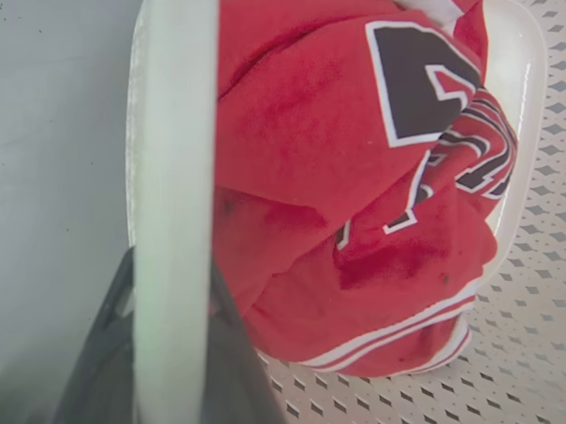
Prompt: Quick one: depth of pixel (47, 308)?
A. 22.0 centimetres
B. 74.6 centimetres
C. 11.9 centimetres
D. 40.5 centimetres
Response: D

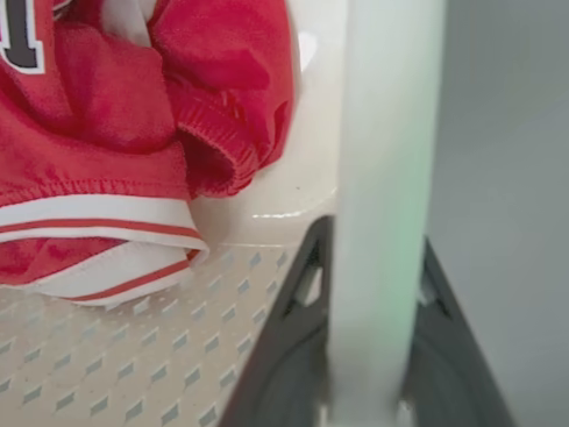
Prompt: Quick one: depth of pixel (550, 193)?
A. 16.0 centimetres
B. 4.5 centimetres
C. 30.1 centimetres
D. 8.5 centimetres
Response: C

